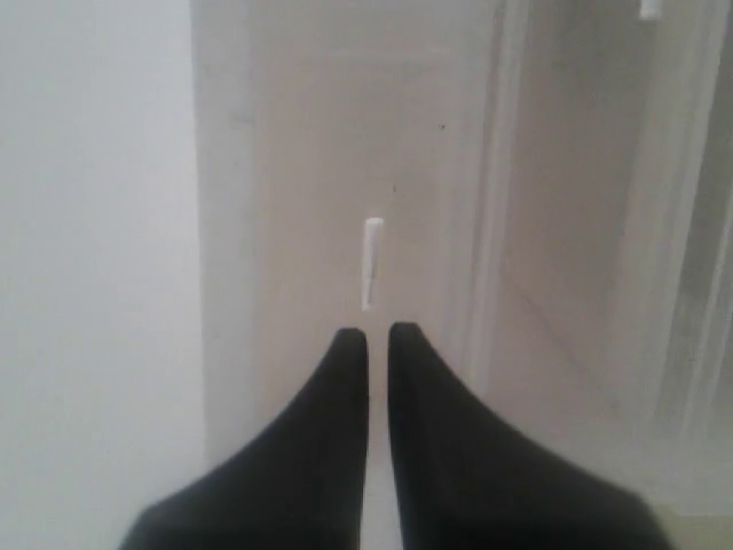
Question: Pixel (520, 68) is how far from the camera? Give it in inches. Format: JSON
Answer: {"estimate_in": 6.5}

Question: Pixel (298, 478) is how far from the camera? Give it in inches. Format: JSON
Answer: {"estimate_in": 2.5}

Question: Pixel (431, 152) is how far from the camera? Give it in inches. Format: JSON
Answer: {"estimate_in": 6.7}

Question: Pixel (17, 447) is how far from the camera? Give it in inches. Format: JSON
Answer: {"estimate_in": 7.8}

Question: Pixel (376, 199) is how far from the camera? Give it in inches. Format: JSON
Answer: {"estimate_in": 6.8}

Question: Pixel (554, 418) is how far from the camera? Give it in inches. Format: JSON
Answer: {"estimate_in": 7.6}

